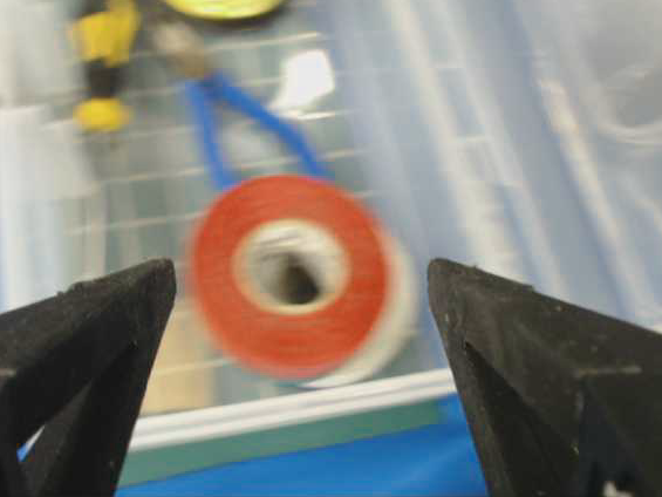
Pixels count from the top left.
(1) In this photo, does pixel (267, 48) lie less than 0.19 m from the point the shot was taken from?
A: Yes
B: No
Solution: B
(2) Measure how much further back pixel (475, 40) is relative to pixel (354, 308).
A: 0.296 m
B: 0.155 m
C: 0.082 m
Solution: B
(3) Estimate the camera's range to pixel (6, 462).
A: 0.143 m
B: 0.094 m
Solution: B
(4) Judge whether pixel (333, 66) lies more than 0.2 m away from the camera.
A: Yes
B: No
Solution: A
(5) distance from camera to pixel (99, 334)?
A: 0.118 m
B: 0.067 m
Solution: A
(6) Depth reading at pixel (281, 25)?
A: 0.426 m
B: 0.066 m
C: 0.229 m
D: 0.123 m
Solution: A
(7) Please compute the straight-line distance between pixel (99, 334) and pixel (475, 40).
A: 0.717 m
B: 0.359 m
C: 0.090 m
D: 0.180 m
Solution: B
